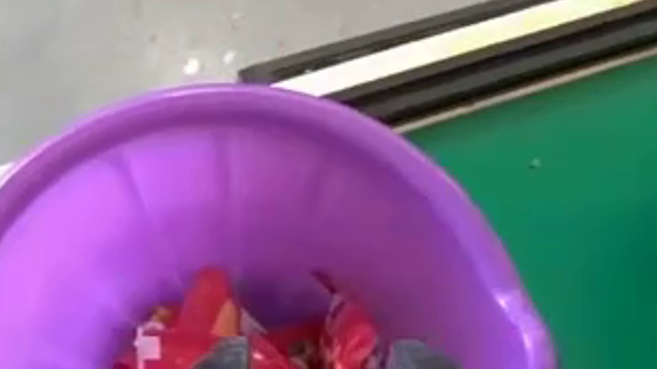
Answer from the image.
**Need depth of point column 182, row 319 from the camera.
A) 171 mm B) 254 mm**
B

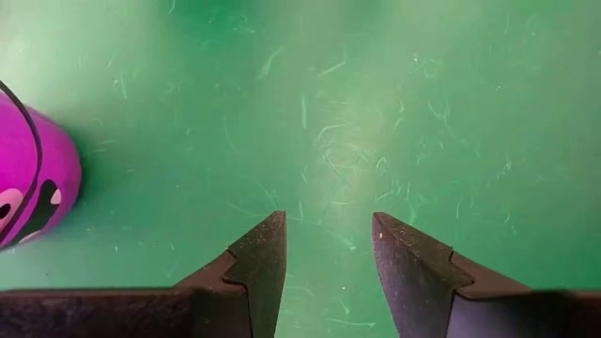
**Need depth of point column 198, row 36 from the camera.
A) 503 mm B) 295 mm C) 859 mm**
B

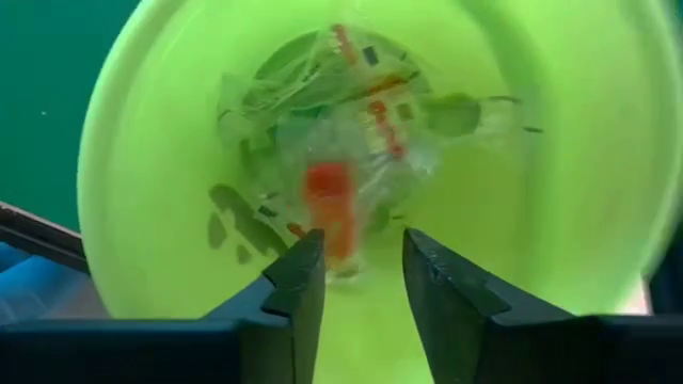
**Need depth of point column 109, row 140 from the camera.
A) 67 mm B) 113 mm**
A

